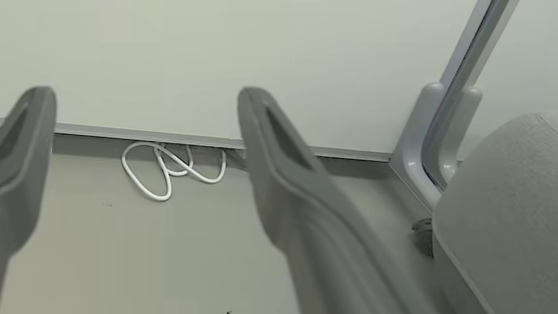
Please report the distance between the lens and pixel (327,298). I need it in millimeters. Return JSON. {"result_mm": 70}
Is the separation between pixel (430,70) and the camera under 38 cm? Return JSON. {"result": false}
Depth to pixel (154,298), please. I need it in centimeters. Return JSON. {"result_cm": 68.3}
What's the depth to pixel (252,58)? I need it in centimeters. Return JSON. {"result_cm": 81.3}
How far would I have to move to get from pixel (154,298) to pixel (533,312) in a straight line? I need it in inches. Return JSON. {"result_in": 17.4}
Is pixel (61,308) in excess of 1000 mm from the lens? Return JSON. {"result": false}
